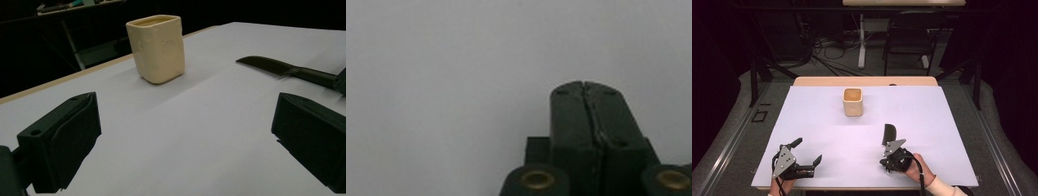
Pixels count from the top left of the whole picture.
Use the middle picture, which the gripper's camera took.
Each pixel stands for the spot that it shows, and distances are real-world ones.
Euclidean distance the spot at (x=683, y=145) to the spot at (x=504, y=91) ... 5.7 centimetres.
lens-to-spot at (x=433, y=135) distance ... 12.5 centimetres.
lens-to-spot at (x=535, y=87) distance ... 12.6 centimetres.
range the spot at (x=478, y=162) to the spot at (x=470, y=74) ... 2.8 centimetres.
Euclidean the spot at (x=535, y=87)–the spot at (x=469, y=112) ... 2.2 centimetres.
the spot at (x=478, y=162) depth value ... 12.1 centimetres.
